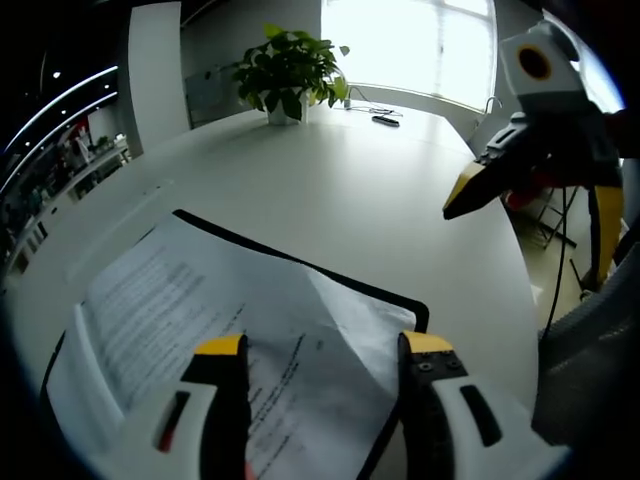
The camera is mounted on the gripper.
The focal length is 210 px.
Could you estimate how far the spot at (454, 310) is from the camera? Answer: 13.8 centimeters
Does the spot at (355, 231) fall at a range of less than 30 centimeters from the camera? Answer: Yes
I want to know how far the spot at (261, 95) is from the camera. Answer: 48.7 centimeters
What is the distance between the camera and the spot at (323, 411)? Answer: 8.4 centimeters
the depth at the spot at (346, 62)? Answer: 161.0 centimeters
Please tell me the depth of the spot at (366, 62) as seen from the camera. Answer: 154.5 centimeters
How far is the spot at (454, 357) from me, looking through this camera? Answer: 7.0 centimeters
